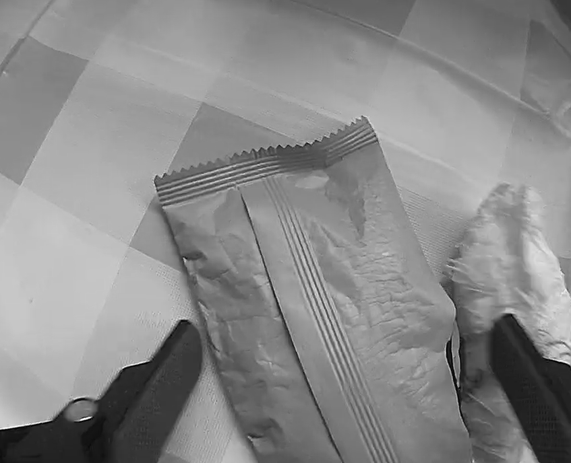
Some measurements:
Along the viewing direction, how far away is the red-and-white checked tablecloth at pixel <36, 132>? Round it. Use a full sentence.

Relative to the camera, the red-and-white checked tablecloth at pixel <36, 132> sits at a depth of 14 centimetres.

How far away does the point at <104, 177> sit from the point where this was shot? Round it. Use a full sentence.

The camera sees the point at <104, 177> at a depth of 14 centimetres.

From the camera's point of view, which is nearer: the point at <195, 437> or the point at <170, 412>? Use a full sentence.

Between the point at <195, 437> and the point at <170, 412>, the one more in the foreground is the point at <170, 412>.

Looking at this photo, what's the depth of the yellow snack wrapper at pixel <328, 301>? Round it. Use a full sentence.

Seen from the camera, the yellow snack wrapper at pixel <328, 301> lies at a depth of 11 centimetres.

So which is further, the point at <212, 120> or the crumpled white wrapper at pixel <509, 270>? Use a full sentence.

Ranking the point at <212, 120> and the crumpled white wrapper at pixel <509, 270> by depth, the farther comes out as the point at <212, 120>.

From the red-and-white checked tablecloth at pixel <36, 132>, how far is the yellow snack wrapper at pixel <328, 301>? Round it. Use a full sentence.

The direct distance between the red-and-white checked tablecloth at pixel <36, 132> and the yellow snack wrapper at pixel <328, 301> works out to 13 centimetres.

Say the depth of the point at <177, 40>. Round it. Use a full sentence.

The camera sees the point at <177, 40> at a depth of 15 centimetres.

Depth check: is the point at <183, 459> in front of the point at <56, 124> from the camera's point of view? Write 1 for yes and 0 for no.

1

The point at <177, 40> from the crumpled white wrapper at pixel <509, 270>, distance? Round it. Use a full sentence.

The actual distance between the point at <177, 40> and the crumpled white wrapper at pixel <509, 270> is close to 15 centimetres.

